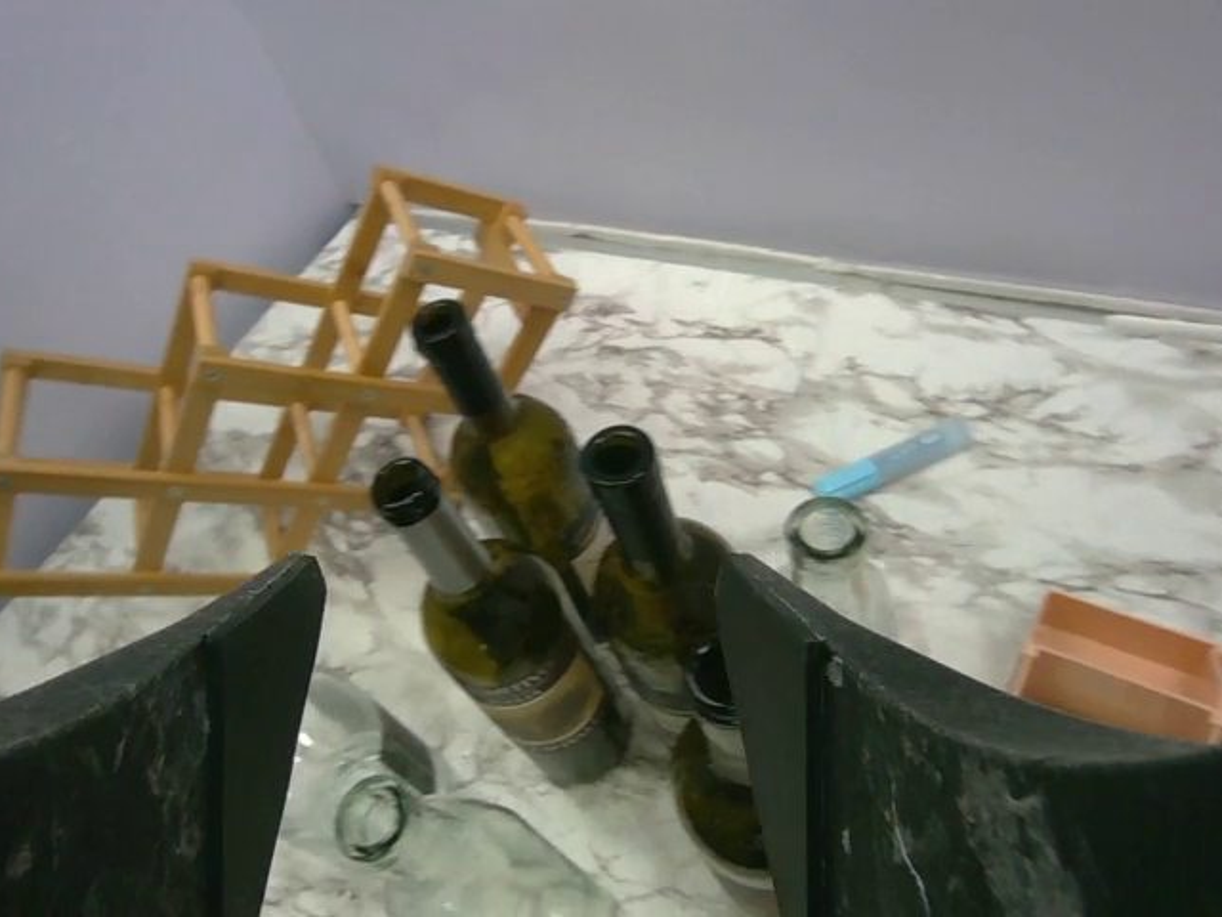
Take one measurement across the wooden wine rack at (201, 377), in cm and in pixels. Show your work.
Real size ≈ 21.5 cm
Edge pixels: (187, 267), (314, 526)
Size in pixels = sqrt((314 - 187)^2 + (526 - 267)^2) = 288 px
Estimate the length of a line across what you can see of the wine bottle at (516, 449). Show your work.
Real size ≈ 6.8 cm
Edge pixels: (466, 495), (558, 412)
Size in pixels = sqrt((558 - 466)^2 + (495 - 412)^2) = 124 px
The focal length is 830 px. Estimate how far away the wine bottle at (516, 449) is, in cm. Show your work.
Distance from the camera = focal length * real size / size in pixels = 830 * 6.8 / 124 = 45.5 cm
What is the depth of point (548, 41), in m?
0.72
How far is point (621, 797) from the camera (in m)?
0.52
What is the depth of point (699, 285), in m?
0.78
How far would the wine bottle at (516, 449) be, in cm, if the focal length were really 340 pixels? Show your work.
Distance from the camera = focal length * real size / size in pixels = 340 * 6.8 / 124 = 18.6 cm
